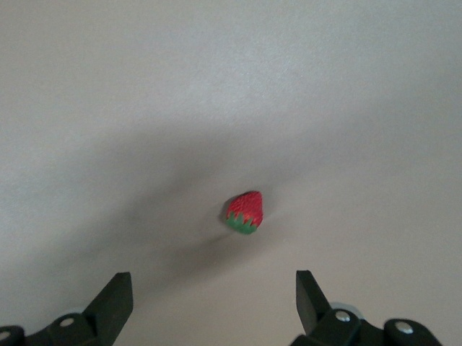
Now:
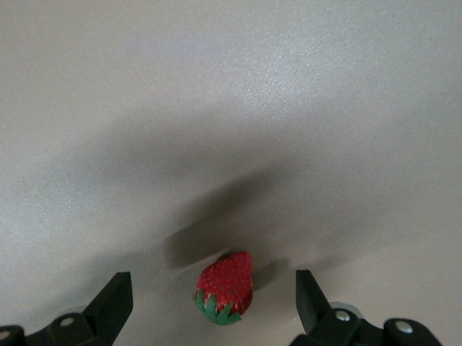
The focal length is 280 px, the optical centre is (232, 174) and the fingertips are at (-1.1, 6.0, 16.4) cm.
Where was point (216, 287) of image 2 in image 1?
[243, 209]
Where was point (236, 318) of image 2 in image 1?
[254, 229]
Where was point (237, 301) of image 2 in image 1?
[256, 217]
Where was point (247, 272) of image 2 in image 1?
[260, 202]
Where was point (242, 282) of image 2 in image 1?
[258, 207]
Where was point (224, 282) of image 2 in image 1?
[247, 207]
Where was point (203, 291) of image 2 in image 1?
[233, 212]
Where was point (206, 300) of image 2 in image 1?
[236, 217]
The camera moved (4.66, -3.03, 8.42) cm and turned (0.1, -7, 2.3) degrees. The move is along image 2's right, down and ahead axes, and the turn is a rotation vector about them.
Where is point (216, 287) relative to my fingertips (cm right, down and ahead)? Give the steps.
Match in image 1: (243, 209)
Lens distortion: small
Corrected for the turn = (243, 209) rotated by (-0.1, 7, -2.3) degrees = (279, 209)
Disparity in y = 209 - 287 = -78 px
Pixels from centre = 209 - 174 = 35 px
Depth = (focal length * move down - pixels from centre * move ahead) / disparity = (280 * (-3.03) - 35 * 8.42) / (-78) = (-848.4 - 294.7) / (-78) = -1143.1 / (-78) = 14.7 cm
Right of the camera = (x - centre x) * depth / focal length = (216 - 232) * 14.7 / 280 = -0.8 cm
Down from the camera = (y - centre y) * depth / focal length = (287 - 174) * 14.7 / 280 = 5.9 cm
Offset = (right, down, depth) - fingertips = (-0.8, 5.9, 14.7) - (-1.1, 6.0, 16.4) = (0.3, -0.1, -1.7) cm
Would closing now pinch that exact spot? yes
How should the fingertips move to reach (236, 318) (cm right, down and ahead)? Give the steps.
Match in image 1: (254, 229)
Lens distortion: small
Corrected for the turn = (254, 229) rotated by (-0.1, 7, -2.3) degrees = (291, 229)
Disparity in y = 229 - 318 = -89 px
Pixels from centre = 229 - 174 = 55 px
Depth = (focal length * move down - pixels from centre * move ahead) / disparity = (280 * (-3.03) - 55 * 8.42) / (-89) = (-848.4 - 463.1) / (-89) = -1311.5 / (-89) = 14.7 cm
Right of the camera = (x - centre x) * depth / focal length = (236 - 232) * 14.7 / 280 = 0.2 cm
Down from the camera = (y - centre y) * depth / focal length = (318 - 174) * 14.7 / 280 = 7.6 cm
Offset = (right, down, depth) - fingertips = (0.2, 7.6, 14.7) - (-1.1, 6.0, 16.4) = (1.3, 1.6, -1.7) cm
Would closing now pinch that exact spot? maybe
